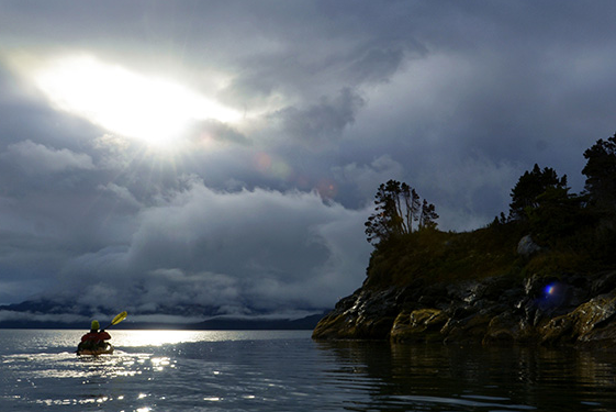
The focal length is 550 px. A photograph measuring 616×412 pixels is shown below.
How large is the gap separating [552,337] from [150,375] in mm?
27487

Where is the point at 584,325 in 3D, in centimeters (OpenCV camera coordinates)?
(1726, 764, 3621)

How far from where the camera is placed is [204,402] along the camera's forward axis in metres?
14.2

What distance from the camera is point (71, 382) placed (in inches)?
767

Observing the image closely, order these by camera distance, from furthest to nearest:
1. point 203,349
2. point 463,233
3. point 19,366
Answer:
point 463,233 → point 203,349 → point 19,366

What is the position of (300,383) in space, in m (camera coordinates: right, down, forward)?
(-0.29, 6.11, 18.67)

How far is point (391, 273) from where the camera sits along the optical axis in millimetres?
74270

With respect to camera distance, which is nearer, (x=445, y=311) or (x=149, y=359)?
(x=149, y=359)

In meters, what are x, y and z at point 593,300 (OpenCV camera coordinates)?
(18.33, 6.23, 37.43)

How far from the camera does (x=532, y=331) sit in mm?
41707

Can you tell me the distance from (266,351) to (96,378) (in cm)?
2558

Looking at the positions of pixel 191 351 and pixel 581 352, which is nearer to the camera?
pixel 581 352

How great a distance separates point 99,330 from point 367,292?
4227cm

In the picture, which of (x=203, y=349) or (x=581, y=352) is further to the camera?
(x=203, y=349)

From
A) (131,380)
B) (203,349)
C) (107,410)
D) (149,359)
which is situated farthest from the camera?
(203,349)

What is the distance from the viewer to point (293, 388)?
57.0ft

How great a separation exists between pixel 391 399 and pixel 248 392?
442 centimetres

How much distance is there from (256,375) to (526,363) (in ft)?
40.7

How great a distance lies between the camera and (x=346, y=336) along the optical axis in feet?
216

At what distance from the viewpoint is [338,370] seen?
23.6 metres

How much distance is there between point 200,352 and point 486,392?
111 feet

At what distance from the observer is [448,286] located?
61.1 m

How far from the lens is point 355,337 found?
6400 centimetres
